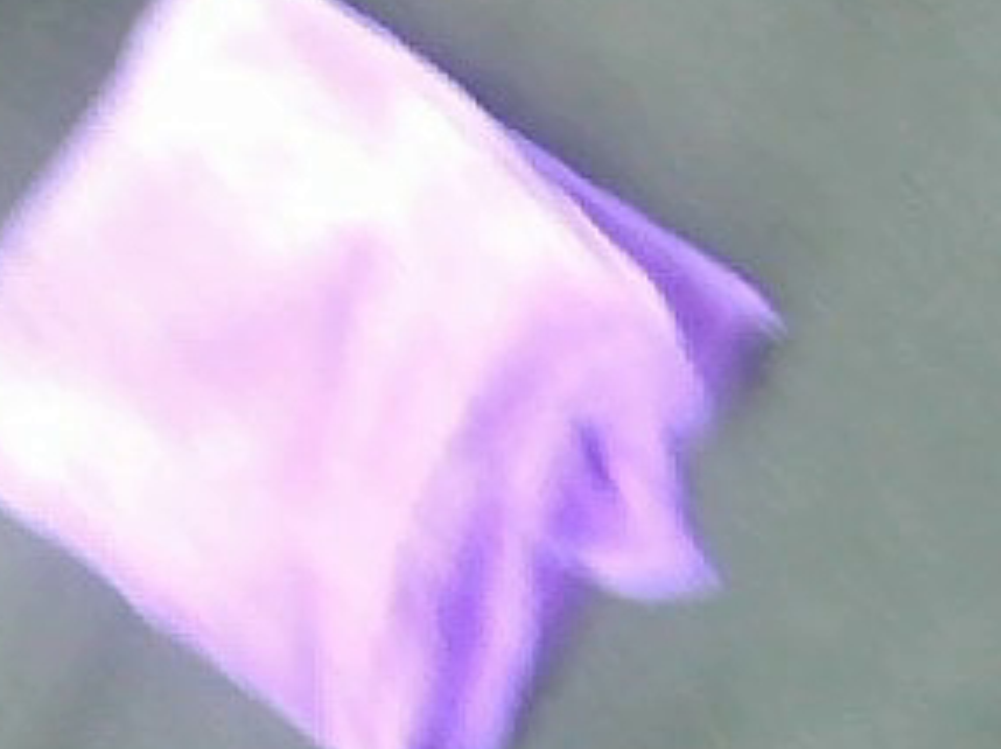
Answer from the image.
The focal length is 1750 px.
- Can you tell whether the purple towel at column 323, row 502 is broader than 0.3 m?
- no
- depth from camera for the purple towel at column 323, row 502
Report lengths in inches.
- around 16.0 in
